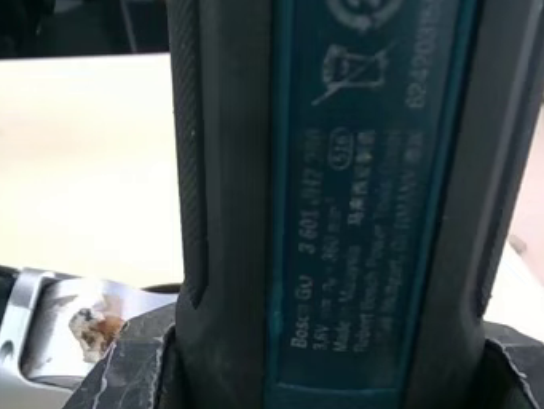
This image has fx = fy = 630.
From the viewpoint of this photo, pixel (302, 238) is 6 centimeters away.
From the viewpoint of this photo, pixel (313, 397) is 6 centimeters away.
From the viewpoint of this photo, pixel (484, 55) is 6 centimeters away.
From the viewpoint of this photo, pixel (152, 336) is 7 centimeters away.
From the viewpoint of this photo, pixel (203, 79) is 6 centimeters away.
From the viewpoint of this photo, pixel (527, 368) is 7 centimeters away.
